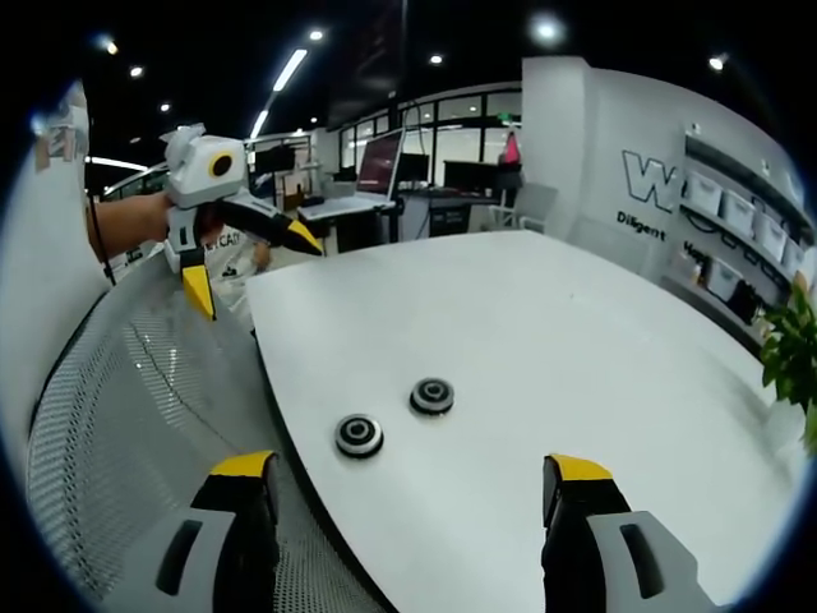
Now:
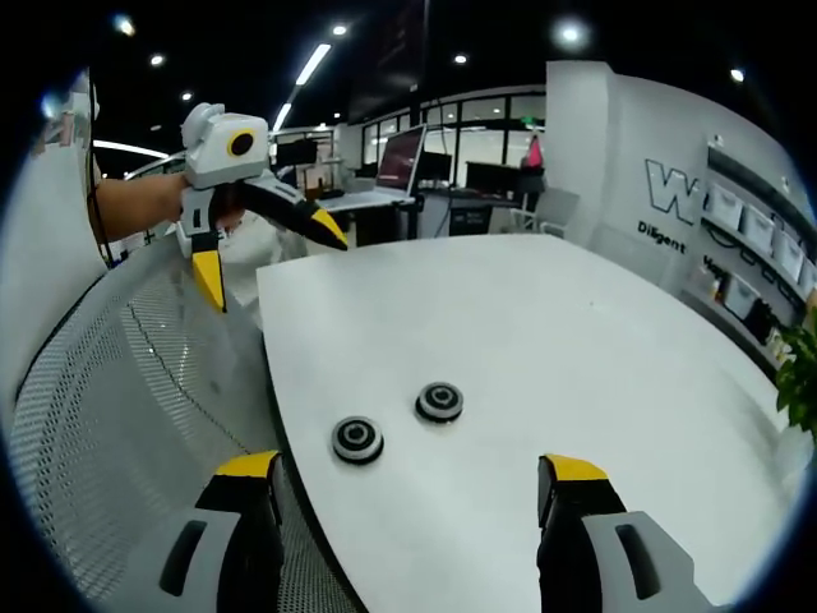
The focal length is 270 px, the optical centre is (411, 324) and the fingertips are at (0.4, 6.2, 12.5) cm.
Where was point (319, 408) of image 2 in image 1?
[317, 407]
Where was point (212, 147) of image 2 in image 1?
[194, 169]
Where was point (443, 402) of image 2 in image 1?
[435, 396]
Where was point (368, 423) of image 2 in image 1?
[368, 419]
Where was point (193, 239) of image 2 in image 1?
[181, 255]
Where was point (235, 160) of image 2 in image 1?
[216, 180]
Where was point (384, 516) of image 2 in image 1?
[389, 505]
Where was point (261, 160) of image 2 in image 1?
[238, 179]
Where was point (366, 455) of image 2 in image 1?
[367, 449]
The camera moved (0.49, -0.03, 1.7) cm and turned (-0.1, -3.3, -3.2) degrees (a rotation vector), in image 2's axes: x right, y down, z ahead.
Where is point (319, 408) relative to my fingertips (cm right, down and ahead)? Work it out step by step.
In image 1: (317, 407)
Lens distortion: too large to triangulate
Estimated depth ≈ 24.6 cm
Right of the camera ≈ -9.0 cm
Down from the camera ≈ 8.2 cm
From the fingertips = (right, down, depth) − fingertips = (-9.0, 8.2, 24.6) − (0.4, 6.2, 12.5) = (-9.4, 2.0, 12.1) cm
Between the fingers? no
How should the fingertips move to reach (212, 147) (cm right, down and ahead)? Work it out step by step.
In image 1: (194, 169)
Lens distortion: too large to triangulate
Estimated depth ≈ 13.6 cm
Right of the camera ≈ -15.9 cm
Down from the camera ≈ -14.2 cm
From the fingertips = (right, down, depth) − fingertips = (-15.9, -14.2, 13.6) − (0.4, 6.2, 12.5) = (-16.3, -20.4, 1.1) cm
Between the fingers? no
